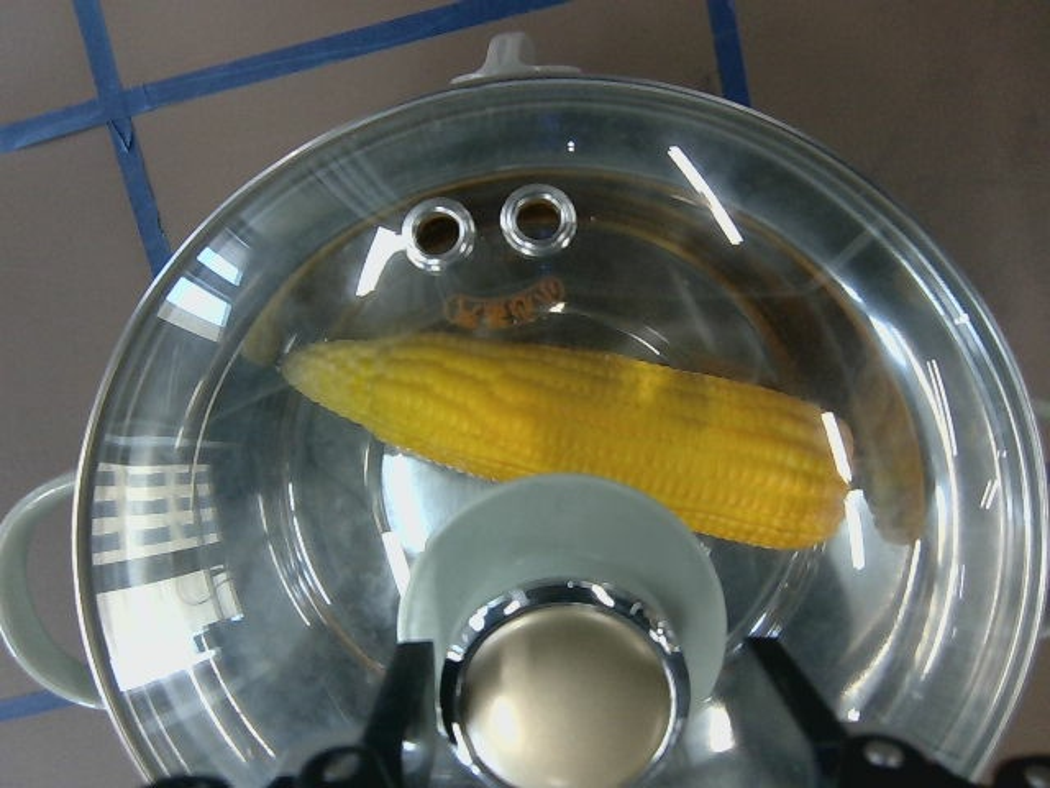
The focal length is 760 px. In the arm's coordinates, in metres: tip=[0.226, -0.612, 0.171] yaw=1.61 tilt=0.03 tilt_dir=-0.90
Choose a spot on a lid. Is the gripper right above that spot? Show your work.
Lid: pixel (625, 283)
Where the gripper would land: (586, 674)
Offset right in the picture ~ 0.018 m
Offset up in the picture ~ 0.084 m
Picture right, in the arm's axes = (cos(yaw), sin(yaw)) = (cos(1.61), sin(1.61)) = (-0.039, 0.999)
Picture up, in the arm's axes = (-sin(yaw), cos(yaw)) = (-0.999, -0.039)
Move = offset right * picture right + offset up * picture up = 0.018 * (-0.039, 0.999) + 0.084 * (-0.999, -0.039) = (-0.085, 0.015) m
Target = tip + move = (0.226, -0.612) + (-0.085, 0.015) = (0.141, -0.597) m
Distance to move = sqrt((-0.085)**2 + 0.015**2) = 0.086 m
Lined up (within 0.02 m)? 0.086 >= 0.02, so no
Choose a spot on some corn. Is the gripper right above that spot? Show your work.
Corn: pixel (734, 455)
Where the gripper would land: (586, 674)
Offset right in the picture ~ 0.047 m
Offset up in the picture ~ 0.032 m
Picture right, in the arm's axes = (cos(yaw), sin(yaw)) = (cos(1.61), sin(1.61)) = (-0.039, 0.999)
Picture up, in the arm's axes = (-sin(yaw), cos(yaw)) = (-0.999, -0.039)
Move = offset right * picture right + offset up * picture up = 0.047 * (-0.039, 0.999) + 0.032 * (-0.999, -0.039) = (-0.034, 0.046) m
Target = tip + move = (0.226, -0.612) + (-0.034, 0.046) = (0.192, -0.566) m
Distance to move = sqrt((-0.034)**2 + 0.046**2) = 0.057 m
Lined up (within 0.02 m)? 0.057 >= 0.02, so no
